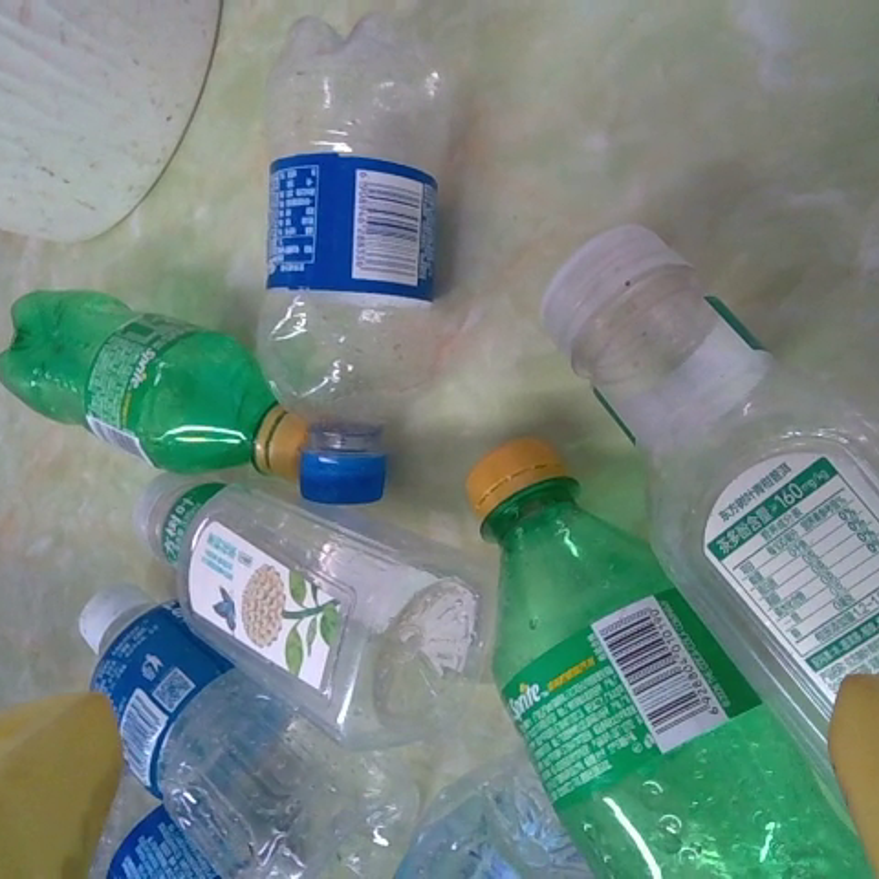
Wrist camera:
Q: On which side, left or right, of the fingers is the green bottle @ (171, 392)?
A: left
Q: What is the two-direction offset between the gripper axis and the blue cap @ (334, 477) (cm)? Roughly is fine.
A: 4 to the left, 4 down
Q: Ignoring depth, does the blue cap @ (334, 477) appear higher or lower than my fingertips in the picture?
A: higher
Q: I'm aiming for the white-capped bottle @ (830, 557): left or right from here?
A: right
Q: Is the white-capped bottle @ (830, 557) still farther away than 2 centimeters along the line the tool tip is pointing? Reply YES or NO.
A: YES
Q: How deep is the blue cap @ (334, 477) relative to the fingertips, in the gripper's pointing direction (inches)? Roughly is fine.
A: 6
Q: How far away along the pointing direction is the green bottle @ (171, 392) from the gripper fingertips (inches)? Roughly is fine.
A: 7
